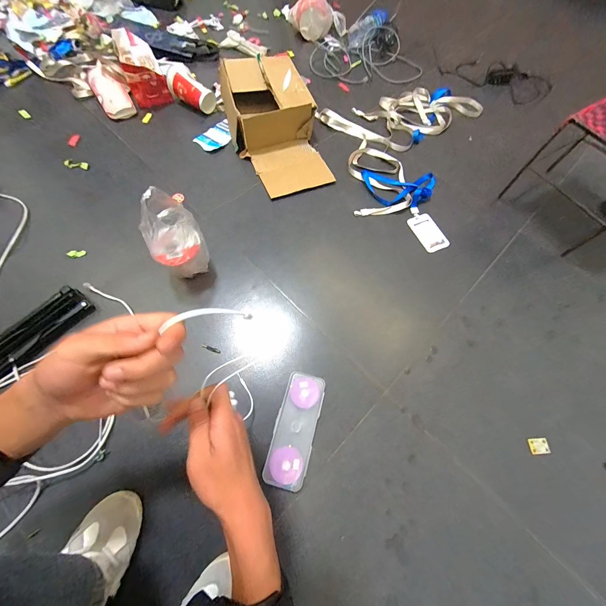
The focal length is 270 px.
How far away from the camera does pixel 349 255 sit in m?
0.65

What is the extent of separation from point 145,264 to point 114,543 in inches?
20.17

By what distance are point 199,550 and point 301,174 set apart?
81.5 centimetres

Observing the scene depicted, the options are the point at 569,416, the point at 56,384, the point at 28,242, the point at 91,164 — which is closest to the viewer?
the point at 56,384

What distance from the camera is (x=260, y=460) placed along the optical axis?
485mm

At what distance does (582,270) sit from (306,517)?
0.84m

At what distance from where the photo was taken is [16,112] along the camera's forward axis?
77.2cm

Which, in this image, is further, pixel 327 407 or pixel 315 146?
pixel 315 146

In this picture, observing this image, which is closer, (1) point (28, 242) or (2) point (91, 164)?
(1) point (28, 242)

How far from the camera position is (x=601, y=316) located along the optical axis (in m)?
0.63

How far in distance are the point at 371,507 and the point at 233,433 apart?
35.6 centimetres

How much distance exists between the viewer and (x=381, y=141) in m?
0.81

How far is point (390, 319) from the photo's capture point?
0.60 metres

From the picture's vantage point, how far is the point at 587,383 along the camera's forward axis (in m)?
0.57

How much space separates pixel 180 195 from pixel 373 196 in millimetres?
506

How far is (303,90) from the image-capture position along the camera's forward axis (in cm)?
72.7

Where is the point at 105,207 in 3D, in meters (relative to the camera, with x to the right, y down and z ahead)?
(-0.496, -0.240, 0.679)

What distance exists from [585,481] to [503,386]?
0.20 metres

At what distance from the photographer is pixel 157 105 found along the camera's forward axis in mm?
801

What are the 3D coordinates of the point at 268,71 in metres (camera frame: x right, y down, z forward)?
(-0.100, -0.664, 0.776)

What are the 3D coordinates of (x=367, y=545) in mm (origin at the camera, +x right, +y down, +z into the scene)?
(107, 406, 454)

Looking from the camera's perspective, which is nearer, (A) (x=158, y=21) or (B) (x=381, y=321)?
(B) (x=381, y=321)

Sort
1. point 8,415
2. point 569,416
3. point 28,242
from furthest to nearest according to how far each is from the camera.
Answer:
point 28,242
point 569,416
point 8,415
